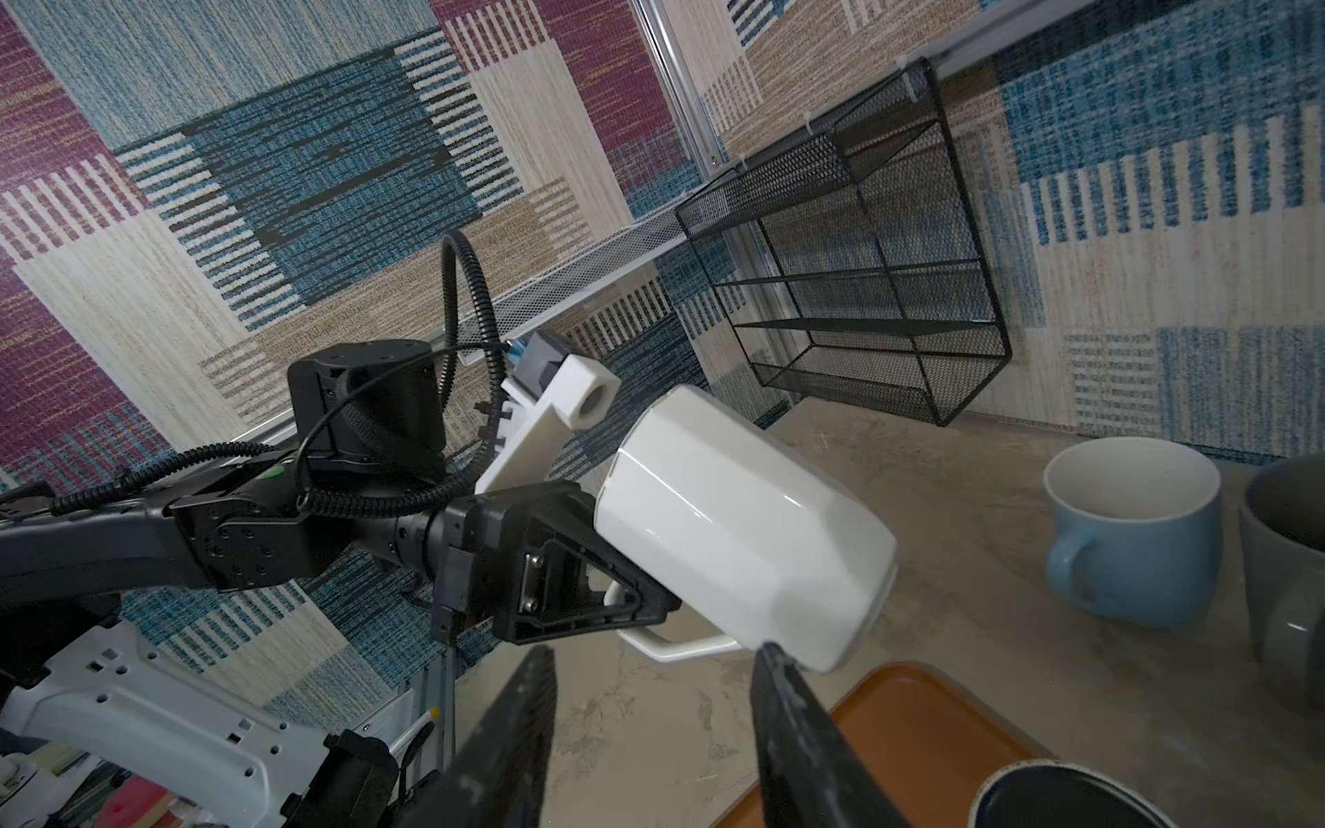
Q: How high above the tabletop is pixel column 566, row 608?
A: 248 millimeters
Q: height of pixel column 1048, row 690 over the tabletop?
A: 0 millimeters
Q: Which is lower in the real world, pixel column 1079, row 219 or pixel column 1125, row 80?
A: Pixel column 1079, row 219
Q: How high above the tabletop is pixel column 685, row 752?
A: 0 millimeters
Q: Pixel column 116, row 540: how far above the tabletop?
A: 376 millimeters
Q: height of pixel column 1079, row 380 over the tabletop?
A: 46 millimeters
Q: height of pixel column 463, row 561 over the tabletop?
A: 296 millimeters
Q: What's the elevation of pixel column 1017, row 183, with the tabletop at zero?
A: 247 millimeters
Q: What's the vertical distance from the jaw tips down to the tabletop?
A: 308 millimeters
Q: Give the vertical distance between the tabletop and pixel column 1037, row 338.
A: 90 millimeters
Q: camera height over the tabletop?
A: 379 millimeters
